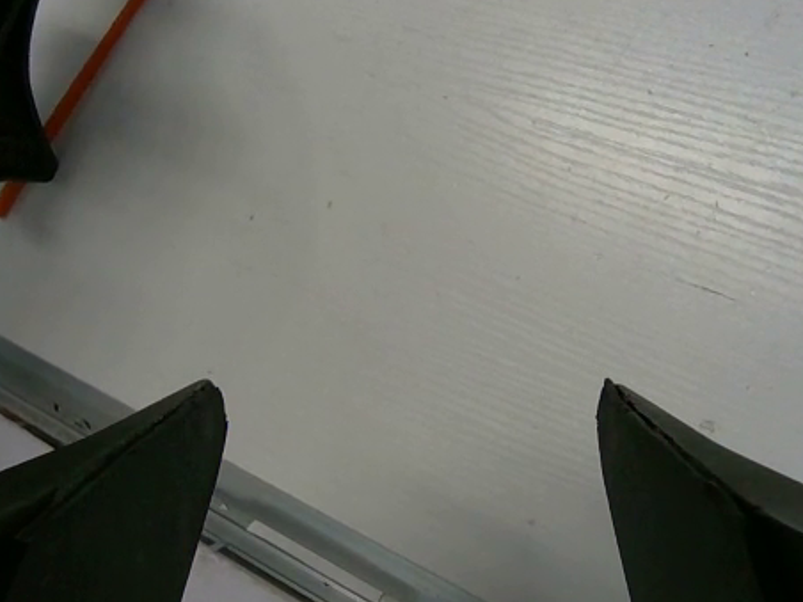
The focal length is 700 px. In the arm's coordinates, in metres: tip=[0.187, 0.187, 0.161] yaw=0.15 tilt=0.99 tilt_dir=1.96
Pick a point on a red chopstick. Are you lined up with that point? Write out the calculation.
Red chopstick: pixel (2, 205)
Where the gripper would land if it went straight down: (543, 383)
Offset right in the picture ≈ -0.304 m
Offset up in the picture ≈ 0.094 m
Picture right, in the arm's axes = (cos(yaw), sin(yaw)) = (cos(0.15), sin(0.15)) = (0.989, 0.149)
Picture up, in the arm's axes = (-sin(yaw), cos(yaw)) = (-0.149, 0.989)
Move = offset right × picture right + offset up × picture up = -0.304 × (0.989, 0.149) + 0.094 × (-0.149, 0.989) = (-0.315, 0.048) m
New position = tip + move = (0.187, 0.187) + (-0.315, 0.048) = (-0.128, 0.235) m
Distance to move = √((-0.315)² + 0.048²) = 0.319 m
Lined up (within 0.02 m)? 0.319 ≥ 0.02, so no
